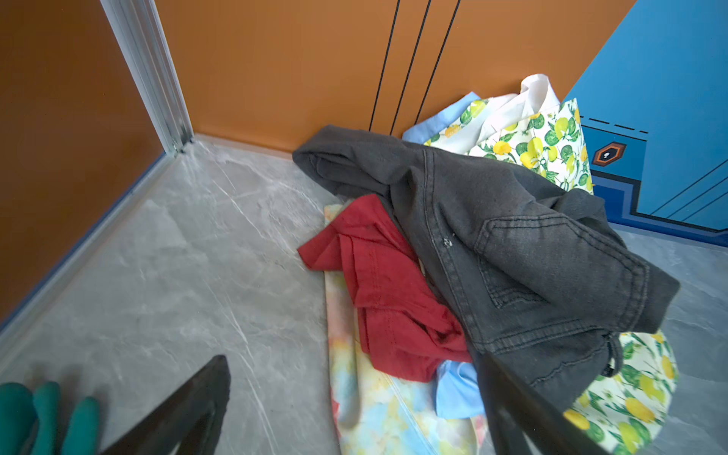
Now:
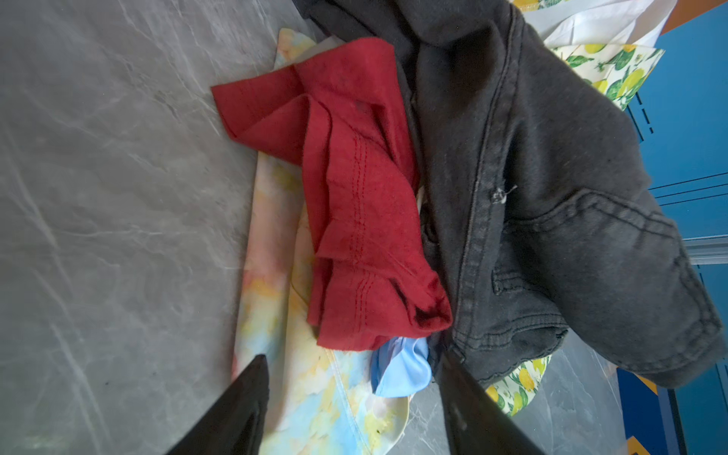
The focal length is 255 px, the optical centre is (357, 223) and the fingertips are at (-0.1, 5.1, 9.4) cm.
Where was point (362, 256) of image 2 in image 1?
[380, 301]
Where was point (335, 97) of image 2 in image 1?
[353, 228]
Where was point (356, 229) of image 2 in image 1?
[375, 289]
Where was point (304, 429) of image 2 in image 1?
[378, 425]
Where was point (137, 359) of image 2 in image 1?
[283, 397]
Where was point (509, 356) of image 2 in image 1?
[534, 355]
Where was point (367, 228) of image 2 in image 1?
[382, 287]
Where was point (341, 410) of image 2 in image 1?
[408, 424]
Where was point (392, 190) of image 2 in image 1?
[397, 264]
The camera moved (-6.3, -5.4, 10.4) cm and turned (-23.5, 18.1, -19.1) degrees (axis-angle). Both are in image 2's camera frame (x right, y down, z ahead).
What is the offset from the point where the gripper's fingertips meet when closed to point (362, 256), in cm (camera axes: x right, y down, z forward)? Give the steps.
In image 1: (380, 301)
Lens distortion: small
Without the rotation = (380, 301) rotated by (23.5, -18.1, 19.1) degrees = (290, 185)
Parallax in x = 290 - 362 = -72 px
Pixels from centre = 290 - 357 = -67 px
Depth = (focal length · move right - pixels from centre · move ahead) / parallax = (255 · (-6.3) - (-67) · 10.4) / (-72) = (-1606.5 - (-696.8)) / (-72) = -909.7 / (-72) = 12.6 cm
Right of the camera ≈ 0.3 cm
Down from the camera ≈ 1.5 cm
Offset = (right, down, depth) - fingertips = (0.3, 1.5, 12.6) - (-0.1, 5.1, 9.4) = (0.4, -3.6, 3.2) cm
Is that point where the fingertips would close? no
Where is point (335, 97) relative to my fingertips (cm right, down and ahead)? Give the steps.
In image 1: (353, 228)
Lens distortion: small
Without the rotation = (353, 228) rotated by (23.5, -18.1, 19.1) degrees = (283, 99)
Parallax in x = 283 - 335 = -52 px
Pixels from centre = 283 - 357 = -74 px
Depth = (focal length · move right - pixels from centre · move ahead) / parallax = (255 · (-6.3) - (-74) · 10.4) / (-52) = (-1606.5 - (-769.6)) / (-52) = -836.9 / (-52) = 16.1 cm
Right of the camera ≈ -1.4 cm
Down from the camera ≈ -7.5 cm
Offset = (right, down, depth) - fingertips = (-1.4, -7.5, 16.1) - (-0.1, 5.1, 9.4) = (-1.3, -12.6, 6.7) cm
Is that point where the fingertips would close? no
